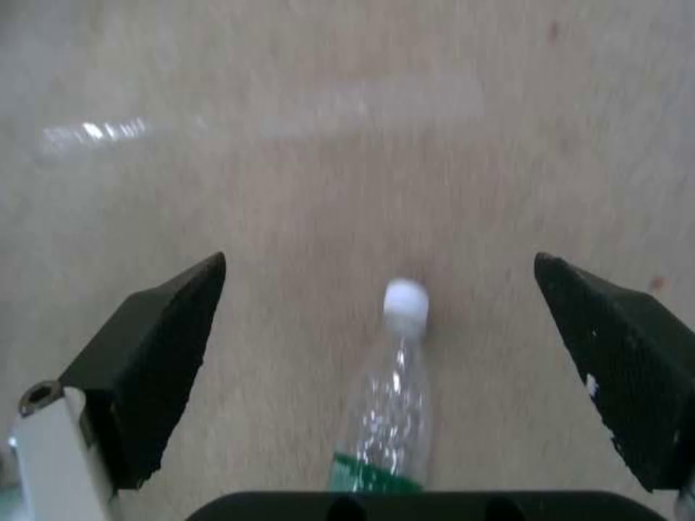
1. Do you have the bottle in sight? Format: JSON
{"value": true}
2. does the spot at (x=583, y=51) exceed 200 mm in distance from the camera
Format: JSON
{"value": true}
